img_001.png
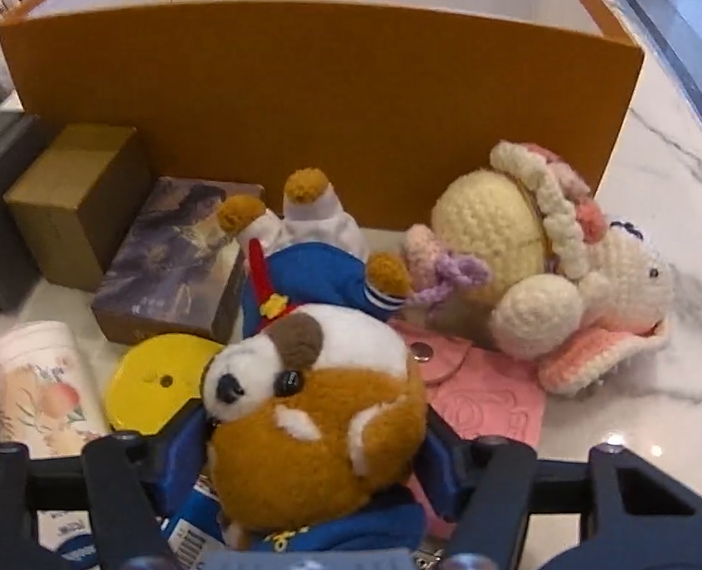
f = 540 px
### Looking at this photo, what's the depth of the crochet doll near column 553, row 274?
7.4 inches

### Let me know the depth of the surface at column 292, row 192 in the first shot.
7.1 inches

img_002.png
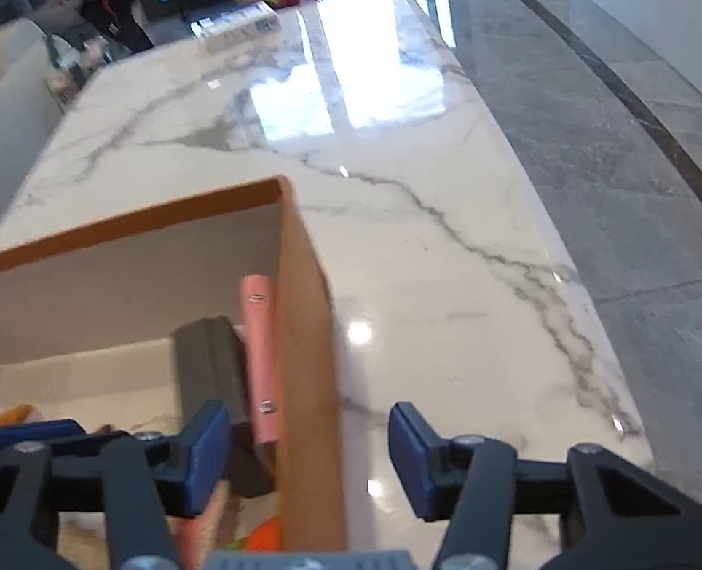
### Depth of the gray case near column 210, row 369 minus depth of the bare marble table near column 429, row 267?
-4.8 inches

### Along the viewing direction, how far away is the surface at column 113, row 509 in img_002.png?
2.7 inches

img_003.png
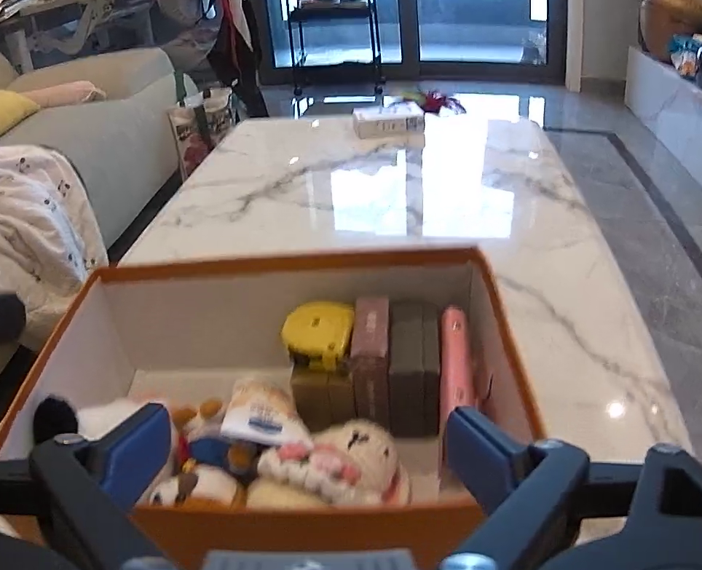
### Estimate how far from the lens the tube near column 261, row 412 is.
14.0 inches

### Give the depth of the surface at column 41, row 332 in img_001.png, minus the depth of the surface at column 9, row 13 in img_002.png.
-66.6 inches

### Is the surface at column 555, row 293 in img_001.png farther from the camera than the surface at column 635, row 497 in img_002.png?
yes

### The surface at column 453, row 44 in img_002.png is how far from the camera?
61.4 inches

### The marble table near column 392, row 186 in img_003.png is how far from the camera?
29.2 inches

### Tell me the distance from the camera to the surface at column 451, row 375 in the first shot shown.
7.9 inches

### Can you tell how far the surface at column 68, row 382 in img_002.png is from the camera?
14.6 inches

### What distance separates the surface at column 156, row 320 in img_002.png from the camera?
14.4 inches

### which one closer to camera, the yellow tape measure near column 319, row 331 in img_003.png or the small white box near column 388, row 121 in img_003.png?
the yellow tape measure

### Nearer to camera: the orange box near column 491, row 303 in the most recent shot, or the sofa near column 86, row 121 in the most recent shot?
the orange box

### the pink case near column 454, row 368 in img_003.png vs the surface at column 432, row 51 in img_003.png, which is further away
the surface at column 432, row 51 in img_003.png

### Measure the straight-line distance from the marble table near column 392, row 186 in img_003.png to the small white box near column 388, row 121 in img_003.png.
8.4 inches

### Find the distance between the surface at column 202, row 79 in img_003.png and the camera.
71.8 inches

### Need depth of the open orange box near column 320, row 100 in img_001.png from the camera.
8.7 inches

